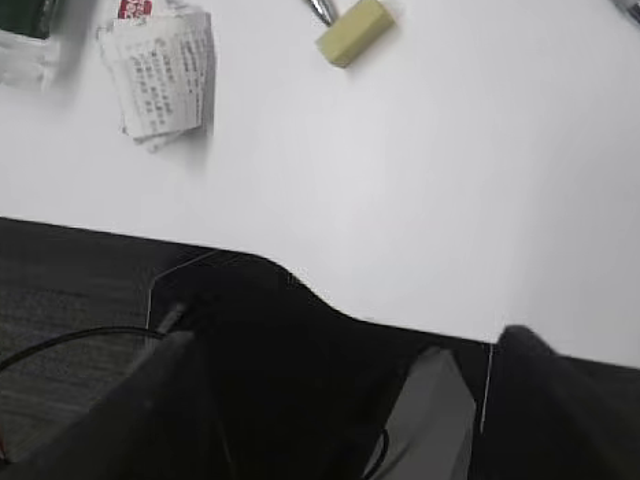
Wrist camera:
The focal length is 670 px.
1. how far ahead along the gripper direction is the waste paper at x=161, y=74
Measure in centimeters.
20.3 centimeters.
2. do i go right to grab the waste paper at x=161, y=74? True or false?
False.
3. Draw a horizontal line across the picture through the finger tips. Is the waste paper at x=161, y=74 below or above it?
Above.
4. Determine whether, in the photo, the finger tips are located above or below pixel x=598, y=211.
Below.
